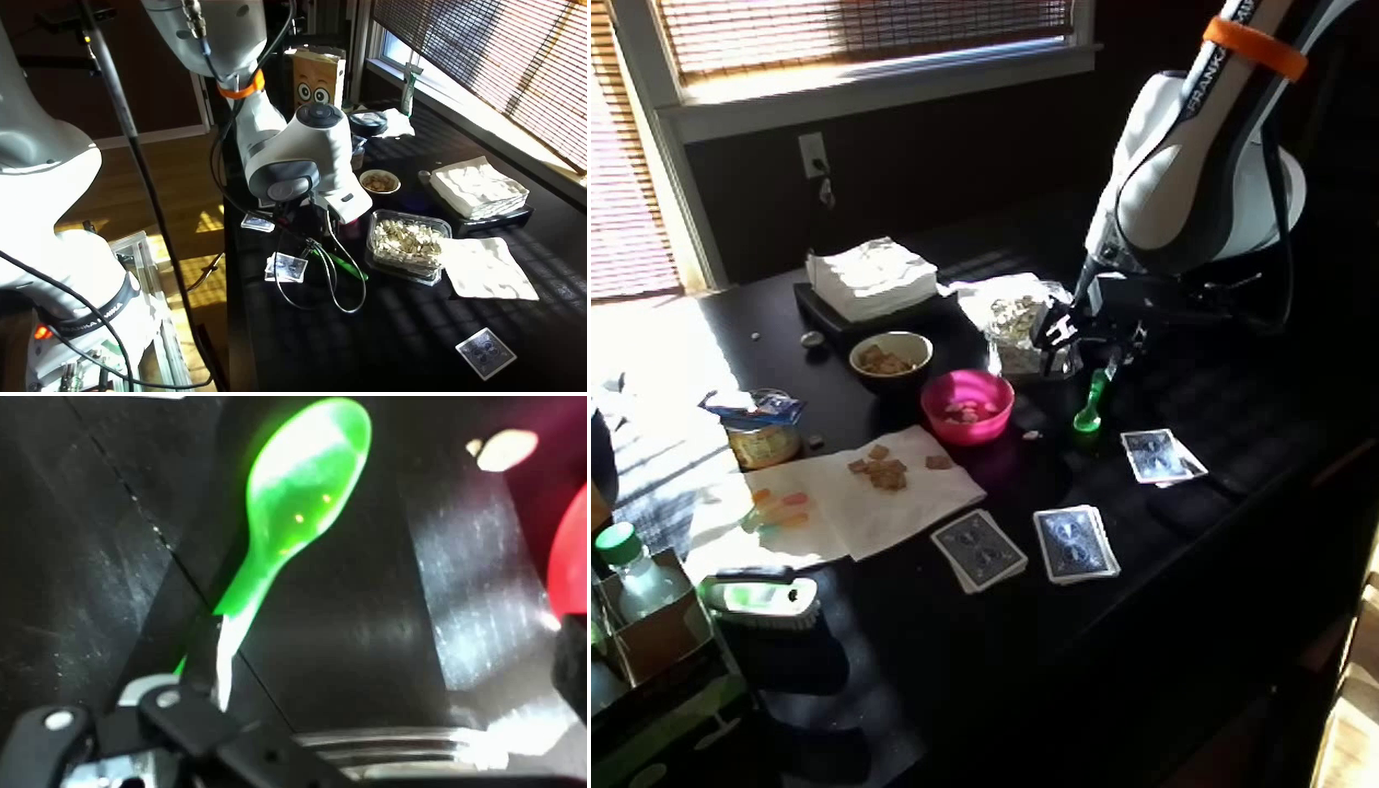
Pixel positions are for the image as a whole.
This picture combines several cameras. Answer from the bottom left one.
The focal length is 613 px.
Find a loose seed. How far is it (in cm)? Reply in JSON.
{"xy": [506, 451], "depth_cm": 21.6}
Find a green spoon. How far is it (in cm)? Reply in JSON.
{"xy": [306, 482], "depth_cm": 19.5}
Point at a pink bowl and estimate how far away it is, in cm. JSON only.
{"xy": [578, 533], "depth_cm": 21.8}
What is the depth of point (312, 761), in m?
0.09
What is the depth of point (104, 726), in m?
0.11
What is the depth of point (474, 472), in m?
0.22
